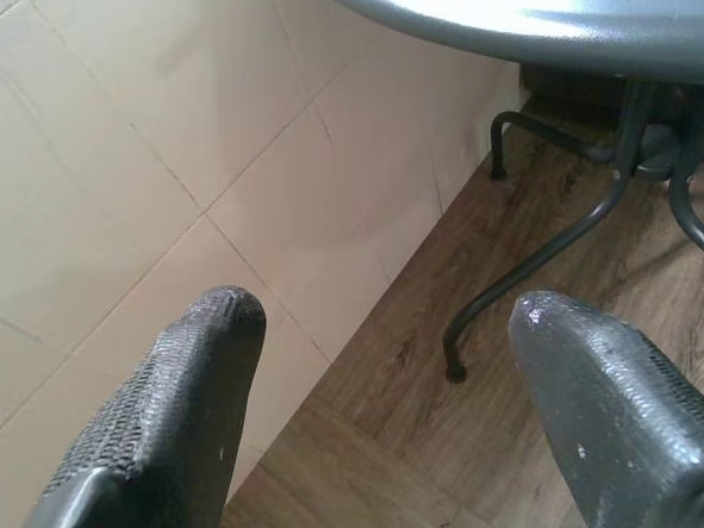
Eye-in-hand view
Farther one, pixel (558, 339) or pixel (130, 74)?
Pixel (130, 74).
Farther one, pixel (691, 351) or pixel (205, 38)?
Pixel (691, 351).
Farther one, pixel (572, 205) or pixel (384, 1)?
Pixel (572, 205).
